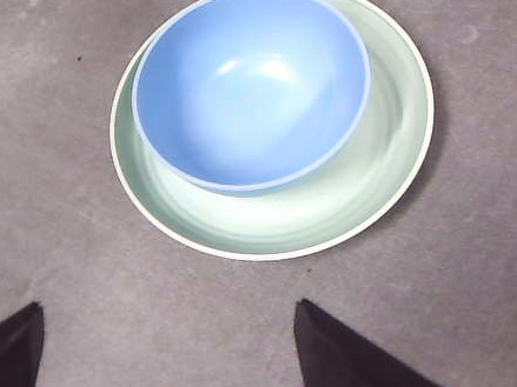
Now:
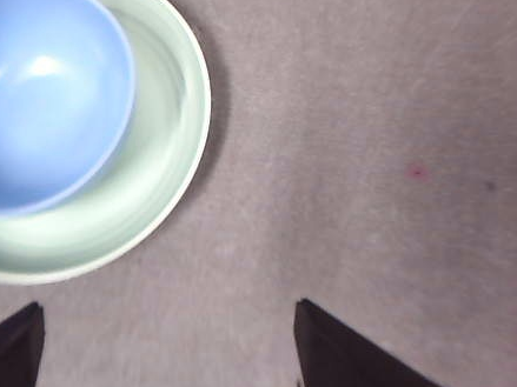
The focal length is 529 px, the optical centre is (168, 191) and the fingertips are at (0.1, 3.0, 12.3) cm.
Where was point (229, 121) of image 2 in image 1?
[437, 166]
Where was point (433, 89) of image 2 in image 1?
out of view
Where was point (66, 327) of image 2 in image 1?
[223, 306]
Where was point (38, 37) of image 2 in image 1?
[276, 40]
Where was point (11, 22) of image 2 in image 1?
[253, 23]
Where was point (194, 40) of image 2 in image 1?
[427, 77]
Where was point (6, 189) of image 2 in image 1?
[207, 167]
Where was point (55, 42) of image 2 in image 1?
[292, 49]
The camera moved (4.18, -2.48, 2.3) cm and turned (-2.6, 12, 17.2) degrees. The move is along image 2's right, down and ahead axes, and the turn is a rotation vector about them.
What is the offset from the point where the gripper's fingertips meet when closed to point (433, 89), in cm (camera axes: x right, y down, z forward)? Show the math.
Match in image 1: out of view, so can't triangulate
Depth ≈ 31.1 cm
Right of the camera = (x - centre x) · depth / focal length = (433 - 168) · 31.1 / 529 = 15.6 cm
Down from the camera = (y - centre y) · depth / focal length = (89 - 191) · 31.1 / 529 = -6.0 cm
Offset = (right, down, depth) - fingertips = (15.6, -6.0, 31.1) - (0.1, 3.0, 12.3) = (15.5, -9.0, 18.8) cm
Between the fingers? no
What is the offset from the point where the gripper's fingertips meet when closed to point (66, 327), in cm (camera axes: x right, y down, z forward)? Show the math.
Match in image 1: (223, 306)
Lens distortion: small
Without the rotation = (223, 306) rotated by (2.6, -12, -17.2) degrees = (141, 276)
Shift in x = 141 - 66 = 75 px
Pixels from centre = 141 - 168 = -27 px
Depth = (focal length · move right - pixels from centre · move ahead) / shift = (529 · 4.18 - (-27) · 2.3) / 75 = (2211.22 - (-62.1)) / 75 = 2273.32 / 75 = 30.3 cm
Right of the camera = (x - centre x) · depth / focal length = (66 - 168) · 30.3 / 529 = -5.8 cm
Down from the camera = (y - centre y) · depth / focal length = (327 - 191) · 30.3 / 529 = 7.8 cm
Offset = (right, down, depth) - fingertips = (-5.8, 7.8, 30.3) - (0.1, 3.0, 12.3) = (-5.9, 4.8, 18.0) cm
Between the fingers? no
